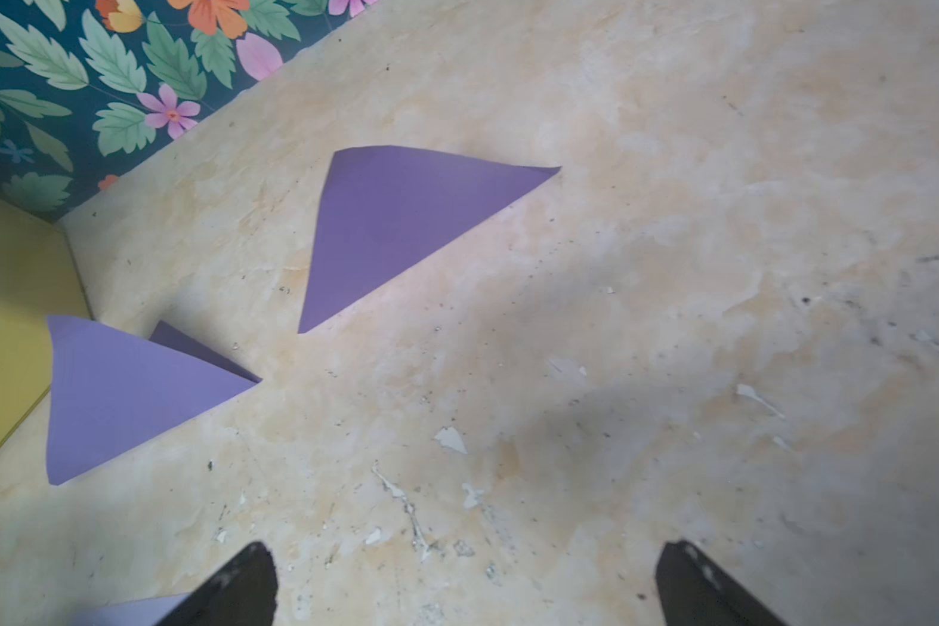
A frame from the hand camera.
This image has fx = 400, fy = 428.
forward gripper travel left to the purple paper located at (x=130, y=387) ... 6.8 inches.
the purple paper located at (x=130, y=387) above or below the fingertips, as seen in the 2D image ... Above.
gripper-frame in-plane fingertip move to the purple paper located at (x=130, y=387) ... 9.1 inches to the left and 2.7 inches down.
